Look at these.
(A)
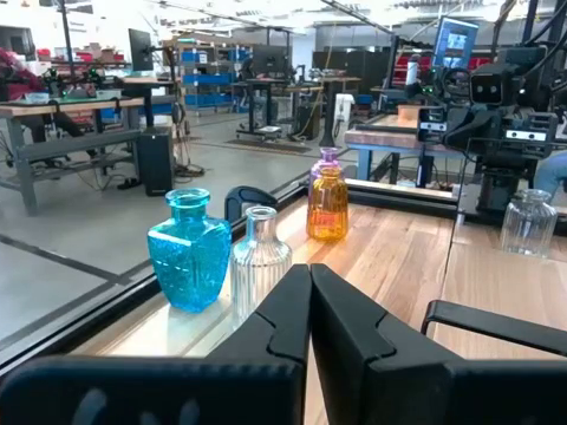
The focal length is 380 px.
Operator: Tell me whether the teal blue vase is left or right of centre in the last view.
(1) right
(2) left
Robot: 2
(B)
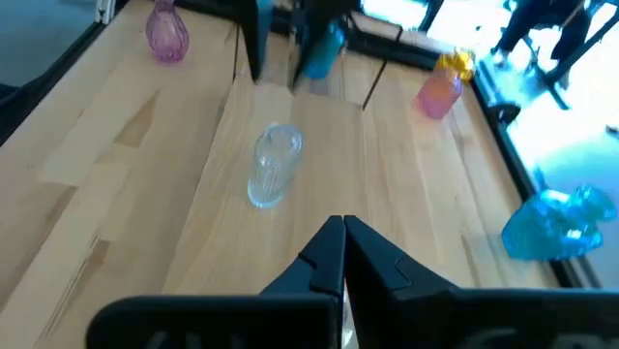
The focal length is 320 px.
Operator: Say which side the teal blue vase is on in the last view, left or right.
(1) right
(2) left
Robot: 1
